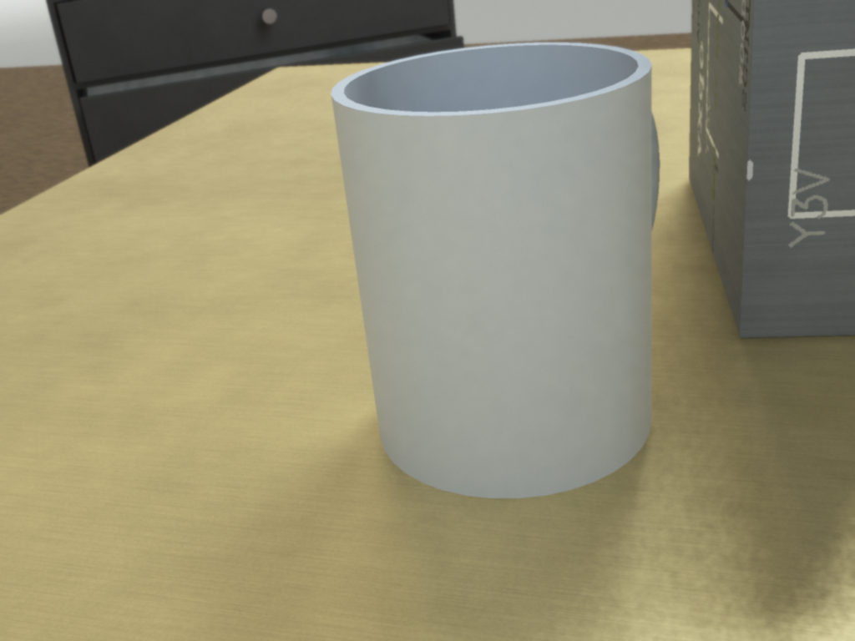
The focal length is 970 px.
**Question:** Depth estimate for the mug near [505, 259], please. Tell me briefly.
**Answer:** Approximately 0.213 m.

**Question:** Please compute the straight-line distance between the mug near [505, 259] and pixel [643, 290]. Tell me briefly.
**Answer:** About 0.044 m, straight-line.

**Question:** I need to know if pixel [68, 484] is closer than 0.6 m to the camera. True or false?
**Answer:** true

